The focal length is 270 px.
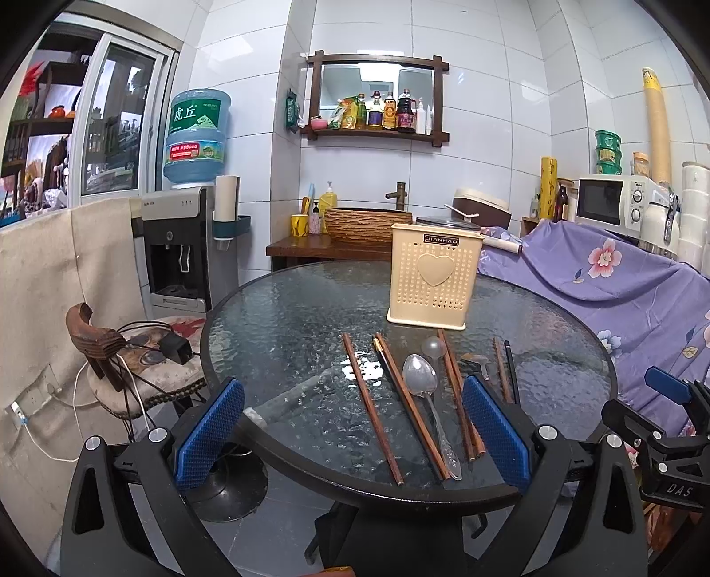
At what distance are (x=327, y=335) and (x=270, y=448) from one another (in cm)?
21.9

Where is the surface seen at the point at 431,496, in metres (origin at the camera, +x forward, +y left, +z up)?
(0.155, -0.057, -0.146)

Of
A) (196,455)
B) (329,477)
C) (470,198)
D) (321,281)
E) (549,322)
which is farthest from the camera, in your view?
(470,198)

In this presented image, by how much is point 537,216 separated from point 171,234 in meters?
1.755

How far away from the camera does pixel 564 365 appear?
322 millimetres

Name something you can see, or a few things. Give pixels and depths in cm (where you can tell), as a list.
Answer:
- round glass table [288, 329]
- steel spoon [421, 384]: 28.2 cm
- water dispenser [181, 248]
- basin [368, 219]: 101.2 cm
- cream perforated utensil holder [434, 283]: 41.2 cm

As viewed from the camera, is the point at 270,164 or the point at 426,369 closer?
the point at 426,369

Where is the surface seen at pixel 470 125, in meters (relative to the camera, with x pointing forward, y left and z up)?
(1.189, -0.641, 0.955)

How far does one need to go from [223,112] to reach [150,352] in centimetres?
91.8

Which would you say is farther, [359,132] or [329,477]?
[359,132]

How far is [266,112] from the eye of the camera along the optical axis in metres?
0.905

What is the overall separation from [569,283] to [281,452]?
3.401ft

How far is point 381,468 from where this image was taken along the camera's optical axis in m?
0.191

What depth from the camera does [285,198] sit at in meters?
1.209

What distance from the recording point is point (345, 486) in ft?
0.556

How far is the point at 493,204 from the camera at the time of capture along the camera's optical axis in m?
1.128

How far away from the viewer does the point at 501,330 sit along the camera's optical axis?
434 mm

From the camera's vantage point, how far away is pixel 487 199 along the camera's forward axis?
1.134 meters
